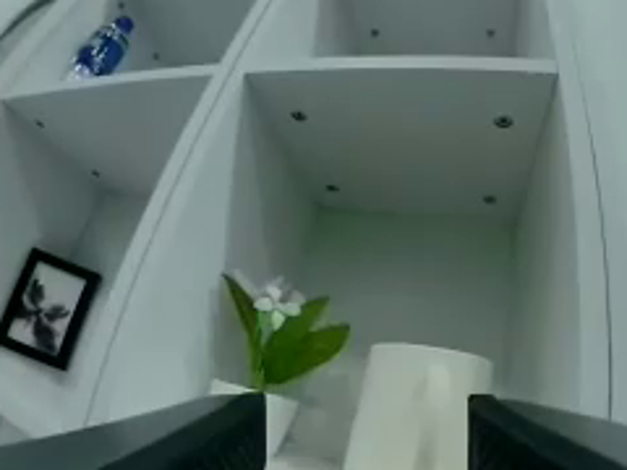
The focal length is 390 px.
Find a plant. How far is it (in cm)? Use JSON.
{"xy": [273, 348], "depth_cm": 27.4}
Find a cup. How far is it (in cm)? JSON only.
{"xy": [419, 426], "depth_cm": 18.4}
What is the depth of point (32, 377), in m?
0.466
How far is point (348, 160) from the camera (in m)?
0.409
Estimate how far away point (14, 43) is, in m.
0.515
